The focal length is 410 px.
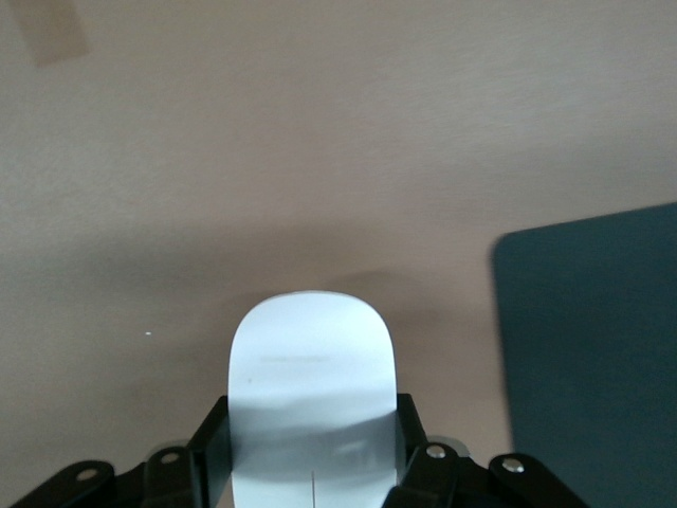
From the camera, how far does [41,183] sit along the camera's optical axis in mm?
172

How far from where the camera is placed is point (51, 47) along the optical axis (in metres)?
0.163

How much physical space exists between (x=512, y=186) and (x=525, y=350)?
0.253 feet

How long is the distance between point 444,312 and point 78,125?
17.7 centimetres

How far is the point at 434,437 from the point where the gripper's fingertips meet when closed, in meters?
0.068

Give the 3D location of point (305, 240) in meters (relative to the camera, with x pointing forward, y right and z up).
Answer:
(0.180, -0.016, 0.008)

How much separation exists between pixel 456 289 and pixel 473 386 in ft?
0.162

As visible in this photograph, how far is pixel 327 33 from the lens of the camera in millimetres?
165

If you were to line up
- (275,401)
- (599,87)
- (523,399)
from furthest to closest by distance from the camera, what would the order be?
(523,399) > (599,87) > (275,401)

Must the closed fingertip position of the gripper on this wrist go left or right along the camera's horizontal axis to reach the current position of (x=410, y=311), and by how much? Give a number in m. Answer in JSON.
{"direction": "right", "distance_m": 0.042}

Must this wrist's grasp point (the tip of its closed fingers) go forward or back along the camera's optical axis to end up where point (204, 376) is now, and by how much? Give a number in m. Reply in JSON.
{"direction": "forward", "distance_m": 0.026}

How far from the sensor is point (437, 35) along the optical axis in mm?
166

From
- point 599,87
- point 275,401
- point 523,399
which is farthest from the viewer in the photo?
point 523,399

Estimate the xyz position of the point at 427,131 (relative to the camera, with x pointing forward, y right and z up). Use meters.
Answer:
(0.173, 0.036, 0.054)

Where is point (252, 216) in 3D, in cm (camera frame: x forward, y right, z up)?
(17.8, -3.9, 1.8)

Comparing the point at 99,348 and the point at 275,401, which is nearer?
the point at 275,401

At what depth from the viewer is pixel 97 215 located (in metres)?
0.176

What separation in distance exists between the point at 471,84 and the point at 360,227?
7.5 cm

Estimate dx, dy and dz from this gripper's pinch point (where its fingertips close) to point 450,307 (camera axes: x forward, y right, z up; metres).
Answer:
(0.023, 0.060, 0.040)

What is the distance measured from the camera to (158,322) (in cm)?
18.5

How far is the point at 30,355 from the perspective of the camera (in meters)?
0.186

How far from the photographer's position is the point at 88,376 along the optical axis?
189 millimetres

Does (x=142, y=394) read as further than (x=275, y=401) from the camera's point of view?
Yes

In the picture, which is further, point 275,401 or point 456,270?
point 456,270

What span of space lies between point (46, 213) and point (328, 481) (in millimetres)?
161

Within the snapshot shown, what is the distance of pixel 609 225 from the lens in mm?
183

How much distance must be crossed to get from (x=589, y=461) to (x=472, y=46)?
0.205 meters
